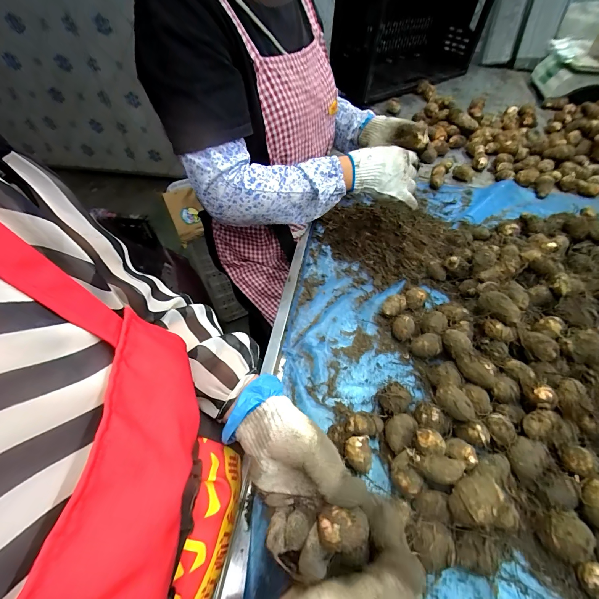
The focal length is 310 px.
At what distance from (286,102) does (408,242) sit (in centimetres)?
35.4

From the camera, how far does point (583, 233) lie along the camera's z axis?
61.4cm

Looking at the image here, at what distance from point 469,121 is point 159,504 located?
1.133 metres

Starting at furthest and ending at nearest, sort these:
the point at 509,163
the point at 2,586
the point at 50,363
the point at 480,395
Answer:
the point at 509,163
the point at 480,395
the point at 50,363
the point at 2,586

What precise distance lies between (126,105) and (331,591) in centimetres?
246.7

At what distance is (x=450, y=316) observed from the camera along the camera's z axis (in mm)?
517

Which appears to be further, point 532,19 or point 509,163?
point 532,19

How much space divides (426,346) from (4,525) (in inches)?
18.82

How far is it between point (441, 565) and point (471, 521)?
0.056 m

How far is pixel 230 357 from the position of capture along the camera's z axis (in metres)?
0.329

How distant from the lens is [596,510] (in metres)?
0.335

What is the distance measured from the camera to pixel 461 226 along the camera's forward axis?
694 millimetres

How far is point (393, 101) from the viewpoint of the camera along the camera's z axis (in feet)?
3.506

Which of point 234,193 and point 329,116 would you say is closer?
point 234,193

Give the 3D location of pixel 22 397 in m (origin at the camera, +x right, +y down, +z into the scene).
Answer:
(-0.142, 0.050, 0.156)

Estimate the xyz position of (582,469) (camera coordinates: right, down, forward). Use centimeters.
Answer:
(33.5, 20.2, 36.2)

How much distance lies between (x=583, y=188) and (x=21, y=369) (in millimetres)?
1092

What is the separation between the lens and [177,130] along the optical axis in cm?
44.2

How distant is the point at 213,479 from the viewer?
29.2 cm

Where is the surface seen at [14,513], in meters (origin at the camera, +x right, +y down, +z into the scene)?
(-0.133, 0.100, 0.142)

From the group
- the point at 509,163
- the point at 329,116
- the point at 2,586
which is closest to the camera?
the point at 2,586

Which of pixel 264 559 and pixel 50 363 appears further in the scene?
pixel 264 559

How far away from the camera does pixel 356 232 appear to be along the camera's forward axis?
65.9 centimetres
